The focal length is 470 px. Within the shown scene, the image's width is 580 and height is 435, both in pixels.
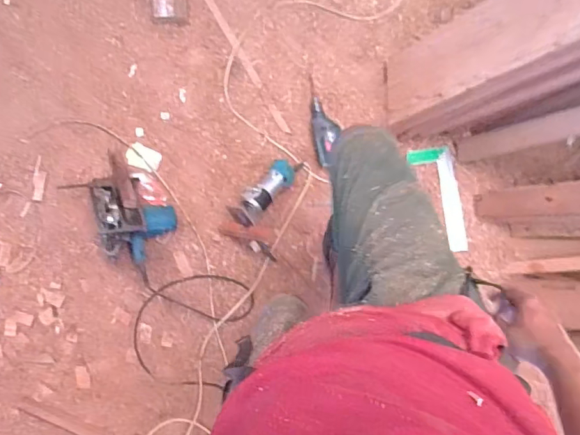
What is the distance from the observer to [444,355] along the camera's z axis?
0.380 metres

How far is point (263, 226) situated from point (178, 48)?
2.207ft

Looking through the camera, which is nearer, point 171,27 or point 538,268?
point 538,268

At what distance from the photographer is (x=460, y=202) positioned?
1.450 metres

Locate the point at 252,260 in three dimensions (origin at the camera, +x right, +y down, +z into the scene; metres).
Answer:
(-0.122, 0.140, 1.479)

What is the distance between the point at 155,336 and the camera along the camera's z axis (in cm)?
146.8

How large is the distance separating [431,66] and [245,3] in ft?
2.176

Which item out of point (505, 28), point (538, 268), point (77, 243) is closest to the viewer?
point (505, 28)

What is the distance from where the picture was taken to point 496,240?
142.9 centimetres

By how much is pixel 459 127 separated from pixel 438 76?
18.6 centimetres

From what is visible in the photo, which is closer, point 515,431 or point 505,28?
point 515,431

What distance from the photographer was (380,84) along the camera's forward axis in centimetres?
154.3

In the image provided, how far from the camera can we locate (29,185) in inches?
61.85

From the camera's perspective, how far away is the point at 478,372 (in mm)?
366

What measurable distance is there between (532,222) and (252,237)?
809 millimetres

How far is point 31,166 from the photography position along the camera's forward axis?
158.3cm

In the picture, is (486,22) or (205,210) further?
(205,210)

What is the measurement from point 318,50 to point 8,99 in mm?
1098

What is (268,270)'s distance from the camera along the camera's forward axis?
147.3 centimetres

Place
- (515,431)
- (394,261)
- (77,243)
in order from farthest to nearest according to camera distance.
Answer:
(77,243), (394,261), (515,431)

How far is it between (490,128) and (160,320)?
117.4cm

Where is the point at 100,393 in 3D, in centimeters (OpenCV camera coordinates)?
(-63.6, 59.1, 148.6)

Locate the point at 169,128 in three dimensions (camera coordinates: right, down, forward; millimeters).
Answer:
(-403, -290, 1570)
